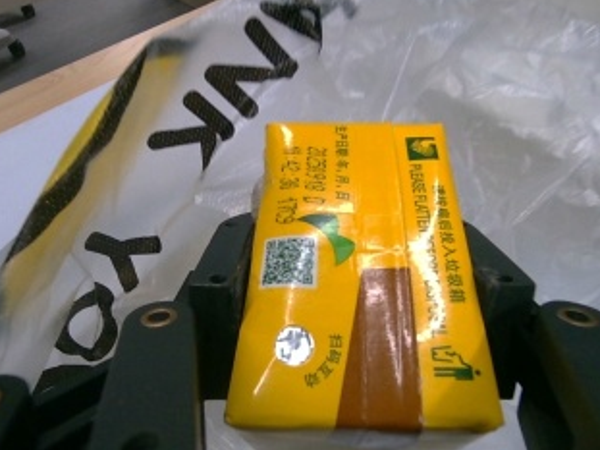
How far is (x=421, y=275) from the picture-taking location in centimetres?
8.1

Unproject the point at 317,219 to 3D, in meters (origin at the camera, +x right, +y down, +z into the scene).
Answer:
(0.004, -0.001, 0.089)

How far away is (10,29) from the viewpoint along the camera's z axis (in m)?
1.696

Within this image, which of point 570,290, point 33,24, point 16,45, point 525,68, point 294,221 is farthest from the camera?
point 33,24

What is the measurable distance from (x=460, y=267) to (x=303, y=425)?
0.041 m

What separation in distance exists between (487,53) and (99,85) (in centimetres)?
35.8

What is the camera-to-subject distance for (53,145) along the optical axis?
0.318 m

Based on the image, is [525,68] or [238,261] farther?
[525,68]

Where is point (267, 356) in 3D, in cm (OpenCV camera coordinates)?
(-0.6, 2.3, 7.3)

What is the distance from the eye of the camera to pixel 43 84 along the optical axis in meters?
0.406

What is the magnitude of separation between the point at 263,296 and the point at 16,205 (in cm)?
27.3

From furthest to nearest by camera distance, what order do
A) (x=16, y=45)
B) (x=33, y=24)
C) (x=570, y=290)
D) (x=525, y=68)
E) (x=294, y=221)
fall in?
(x=33, y=24) → (x=16, y=45) → (x=525, y=68) → (x=570, y=290) → (x=294, y=221)

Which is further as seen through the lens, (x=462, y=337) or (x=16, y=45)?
(x=16, y=45)

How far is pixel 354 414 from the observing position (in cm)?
6.8

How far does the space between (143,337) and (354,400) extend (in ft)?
0.116

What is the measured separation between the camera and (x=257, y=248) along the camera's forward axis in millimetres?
86

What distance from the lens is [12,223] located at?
27.0 centimetres

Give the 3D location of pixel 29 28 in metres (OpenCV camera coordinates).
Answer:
(-1.113, -0.811, 1.704)

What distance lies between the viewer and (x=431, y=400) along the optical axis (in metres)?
0.068

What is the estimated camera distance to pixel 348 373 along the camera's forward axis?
2.80 inches

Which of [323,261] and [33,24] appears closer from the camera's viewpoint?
[323,261]

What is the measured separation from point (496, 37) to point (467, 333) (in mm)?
378

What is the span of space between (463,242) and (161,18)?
1942 mm
